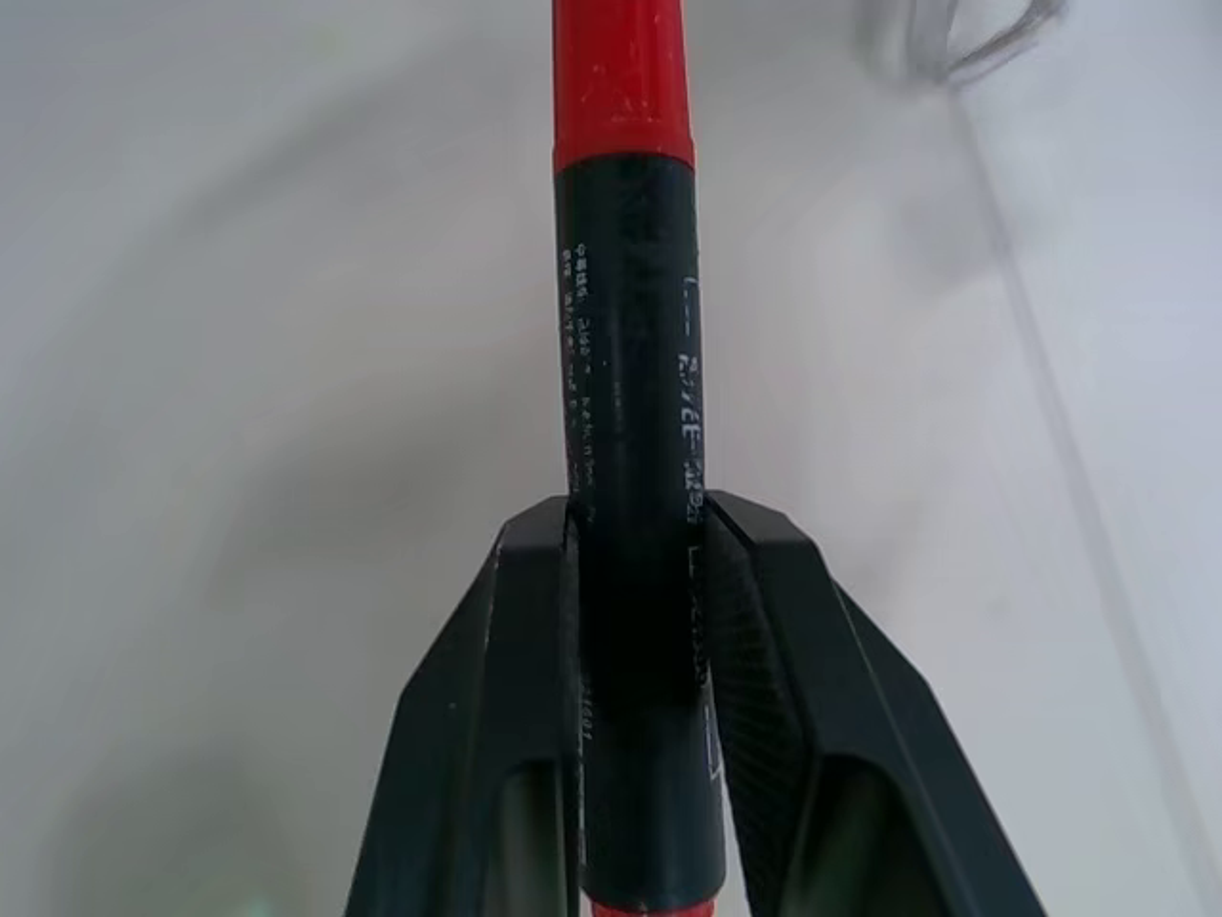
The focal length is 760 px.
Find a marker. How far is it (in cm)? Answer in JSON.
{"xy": [625, 153], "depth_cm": 8.6}
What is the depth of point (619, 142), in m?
0.086
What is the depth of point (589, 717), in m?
0.089
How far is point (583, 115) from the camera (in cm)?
8.8
